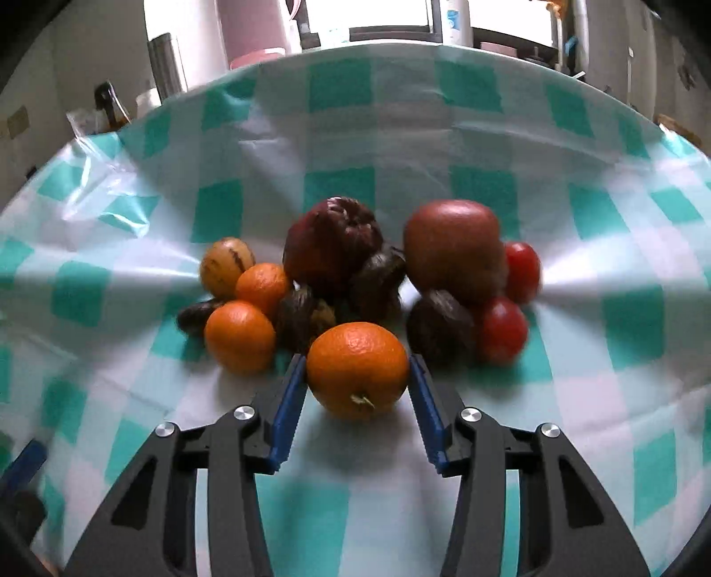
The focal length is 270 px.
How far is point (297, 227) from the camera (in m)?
0.164
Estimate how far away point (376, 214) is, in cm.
20.1
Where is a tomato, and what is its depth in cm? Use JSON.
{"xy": [524, 263], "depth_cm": 15.3}
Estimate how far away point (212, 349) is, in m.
0.140
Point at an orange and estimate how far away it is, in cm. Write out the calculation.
Location: (356, 363)
Opposite edges: (306, 370), (408, 370)
Size in the image = 408 - 306 = 102 px
Real size ≈ 4.2 cm
Depth = focal length * real size / size in the image = 270 * 4.2 / 102 = 11.1 cm
